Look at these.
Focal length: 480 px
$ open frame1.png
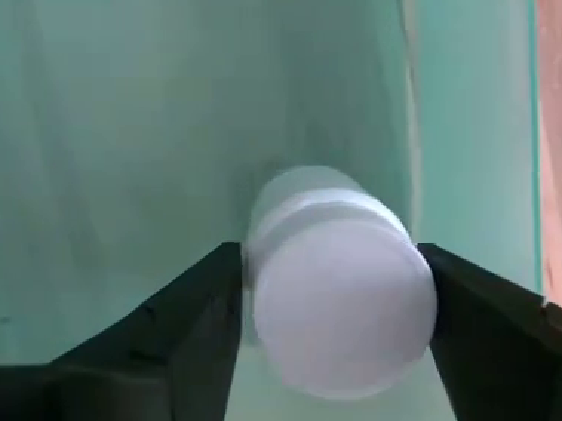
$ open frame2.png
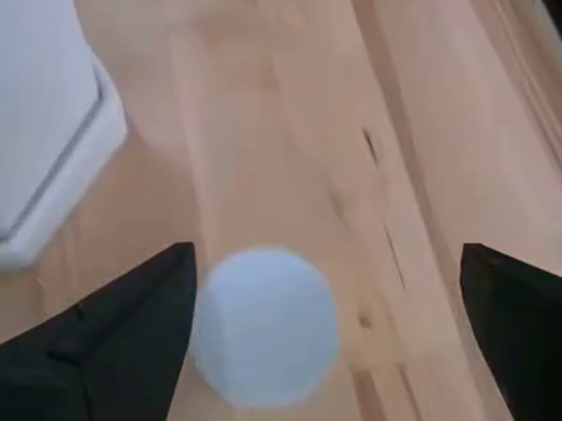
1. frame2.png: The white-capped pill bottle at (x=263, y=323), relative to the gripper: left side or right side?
Left, no doubt.
